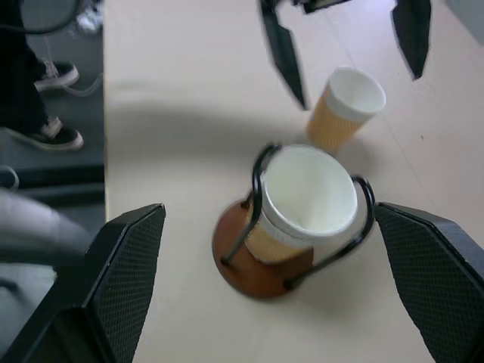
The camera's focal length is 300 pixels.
Does the tan-yellow paper cup @ column 353, row 97 surpass 25 mm in width? yes
Tell me how long the tan-yellow paper cup @ column 353, row 97 is, end to end. In millimetres, please. Tell me briefly. Approximately 103 mm.
Depth estimate for the tan-yellow paper cup @ column 353, row 97, please. In millimetres, please. Tell me briefly. I'd estimate 370 mm.
